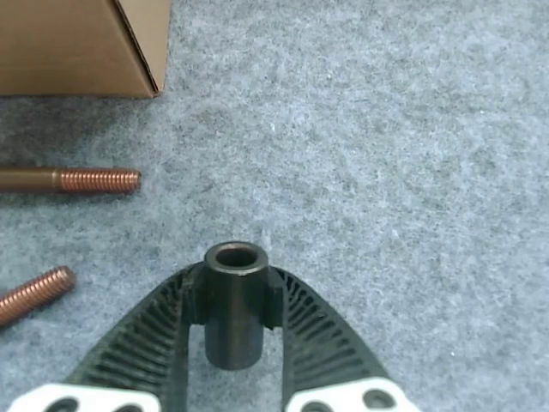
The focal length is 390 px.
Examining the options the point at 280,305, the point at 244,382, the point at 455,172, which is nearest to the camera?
the point at 280,305

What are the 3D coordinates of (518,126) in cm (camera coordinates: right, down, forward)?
(9.8, -2.9, 15.4)

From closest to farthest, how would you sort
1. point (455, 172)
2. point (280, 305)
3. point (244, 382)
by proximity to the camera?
1. point (280, 305)
2. point (244, 382)
3. point (455, 172)

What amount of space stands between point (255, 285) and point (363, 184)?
0.211 ft

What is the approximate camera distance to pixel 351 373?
82 millimetres

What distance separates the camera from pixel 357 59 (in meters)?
0.163

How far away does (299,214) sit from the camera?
0.472ft

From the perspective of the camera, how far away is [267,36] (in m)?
0.166

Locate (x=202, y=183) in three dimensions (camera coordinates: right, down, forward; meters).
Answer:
(-0.025, -0.006, 0.147)

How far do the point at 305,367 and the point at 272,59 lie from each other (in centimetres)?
12.3

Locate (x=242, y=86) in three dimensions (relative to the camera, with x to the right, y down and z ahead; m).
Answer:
(-0.010, -0.046, 0.159)

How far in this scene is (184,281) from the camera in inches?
4.29

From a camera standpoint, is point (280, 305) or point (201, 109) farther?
point (201, 109)

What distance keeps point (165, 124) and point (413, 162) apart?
97 mm

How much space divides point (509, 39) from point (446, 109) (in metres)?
0.046

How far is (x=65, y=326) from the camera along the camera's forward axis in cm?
13.3

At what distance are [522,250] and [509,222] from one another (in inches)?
0.42

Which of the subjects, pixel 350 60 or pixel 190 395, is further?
pixel 350 60

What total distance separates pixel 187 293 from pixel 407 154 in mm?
98

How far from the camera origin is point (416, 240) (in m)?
0.141

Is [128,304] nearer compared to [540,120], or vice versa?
[128,304]

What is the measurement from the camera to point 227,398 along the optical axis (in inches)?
4.99

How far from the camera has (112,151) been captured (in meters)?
0.150
